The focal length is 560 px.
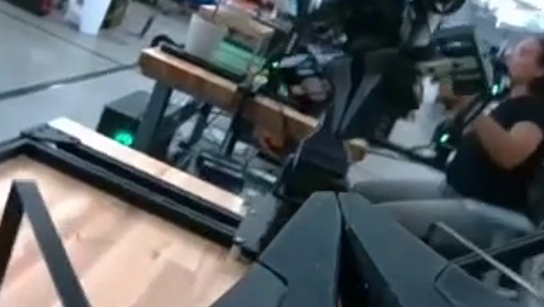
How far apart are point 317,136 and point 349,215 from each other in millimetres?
642

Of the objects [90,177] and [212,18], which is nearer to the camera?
[90,177]

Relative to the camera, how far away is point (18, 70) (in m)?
3.842

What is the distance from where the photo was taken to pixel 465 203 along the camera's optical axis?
1964 mm

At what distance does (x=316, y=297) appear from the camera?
6.6 centimetres

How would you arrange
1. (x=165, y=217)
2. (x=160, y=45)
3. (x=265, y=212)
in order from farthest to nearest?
(x=160, y=45), (x=265, y=212), (x=165, y=217)

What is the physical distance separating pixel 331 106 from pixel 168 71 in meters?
1.372

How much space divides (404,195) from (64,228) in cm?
155.5

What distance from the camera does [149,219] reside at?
737mm

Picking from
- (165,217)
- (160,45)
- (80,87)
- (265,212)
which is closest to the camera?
(165,217)

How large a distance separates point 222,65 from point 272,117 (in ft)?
1.063

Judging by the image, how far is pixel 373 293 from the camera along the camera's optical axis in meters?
0.078

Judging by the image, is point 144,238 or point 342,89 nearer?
point 342,89

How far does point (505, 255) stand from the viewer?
69.5 centimetres

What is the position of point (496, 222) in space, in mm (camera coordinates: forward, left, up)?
(1921, -774, -237)

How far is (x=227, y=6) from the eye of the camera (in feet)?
6.903

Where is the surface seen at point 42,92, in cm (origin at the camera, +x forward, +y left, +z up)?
(367.3, 149.0, 39.8)

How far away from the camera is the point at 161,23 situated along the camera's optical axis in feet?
18.360

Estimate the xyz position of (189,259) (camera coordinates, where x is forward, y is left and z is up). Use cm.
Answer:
(68.4, 9.8, -12.5)

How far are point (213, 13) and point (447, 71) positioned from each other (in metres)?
1.677

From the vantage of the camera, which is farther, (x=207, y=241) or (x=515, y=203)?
(x=515, y=203)

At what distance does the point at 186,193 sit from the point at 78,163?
5.88 inches

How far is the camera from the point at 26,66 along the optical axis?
395.9 centimetres
